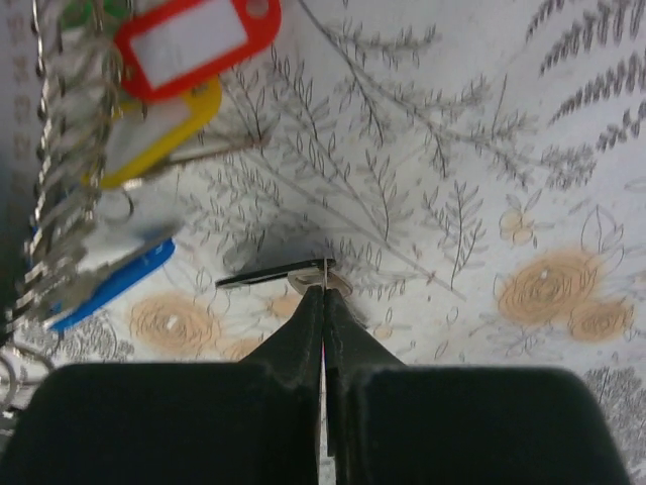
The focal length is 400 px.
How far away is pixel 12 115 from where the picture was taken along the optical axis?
8.2cm

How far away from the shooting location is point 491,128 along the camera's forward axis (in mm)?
133

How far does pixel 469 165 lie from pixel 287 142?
0.07 meters

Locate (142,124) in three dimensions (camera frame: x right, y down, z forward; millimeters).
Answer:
(-51, -34, 110)

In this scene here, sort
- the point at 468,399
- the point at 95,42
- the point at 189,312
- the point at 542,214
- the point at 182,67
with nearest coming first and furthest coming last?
the point at 468,399
the point at 95,42
the point at 182,67
the point at 542,214
the point at 189,312

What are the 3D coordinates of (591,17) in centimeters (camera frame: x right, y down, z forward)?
(7.7, -6.7, 11.4)

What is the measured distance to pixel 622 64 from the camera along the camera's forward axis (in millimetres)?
122

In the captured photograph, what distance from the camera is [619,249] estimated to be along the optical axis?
0.17m

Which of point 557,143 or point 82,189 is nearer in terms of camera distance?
point 82,189

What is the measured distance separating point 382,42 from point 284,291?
0.10 meters

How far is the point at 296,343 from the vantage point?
9.0 cm

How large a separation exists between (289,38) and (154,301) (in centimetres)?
12.0

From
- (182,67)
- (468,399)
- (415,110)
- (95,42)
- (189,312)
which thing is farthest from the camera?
(189,312)

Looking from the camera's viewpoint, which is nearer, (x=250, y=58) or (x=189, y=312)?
(x=250, y=58)

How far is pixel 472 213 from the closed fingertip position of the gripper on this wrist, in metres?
0.07

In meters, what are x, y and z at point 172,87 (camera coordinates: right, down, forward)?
(-0.042, -0.043, 0.106)

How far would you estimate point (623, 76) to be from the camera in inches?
4.89

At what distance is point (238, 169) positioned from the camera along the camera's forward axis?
0.449 feet

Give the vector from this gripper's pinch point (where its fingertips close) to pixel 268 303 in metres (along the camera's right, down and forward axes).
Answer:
(-0.025, 0.006, 0.025)

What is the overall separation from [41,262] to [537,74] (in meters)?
0.15

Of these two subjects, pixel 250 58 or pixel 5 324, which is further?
pixel 250 58

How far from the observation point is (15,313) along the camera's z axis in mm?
90

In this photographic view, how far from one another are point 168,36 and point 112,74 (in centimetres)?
2.6

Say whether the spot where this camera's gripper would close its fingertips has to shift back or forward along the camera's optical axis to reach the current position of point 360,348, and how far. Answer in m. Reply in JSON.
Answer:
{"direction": "back", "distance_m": 0.062}

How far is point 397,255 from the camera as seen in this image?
16.2cm

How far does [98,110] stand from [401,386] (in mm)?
86

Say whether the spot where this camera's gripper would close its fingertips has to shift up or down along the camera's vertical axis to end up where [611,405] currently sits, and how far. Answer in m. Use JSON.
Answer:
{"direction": "down", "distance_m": 0.079}
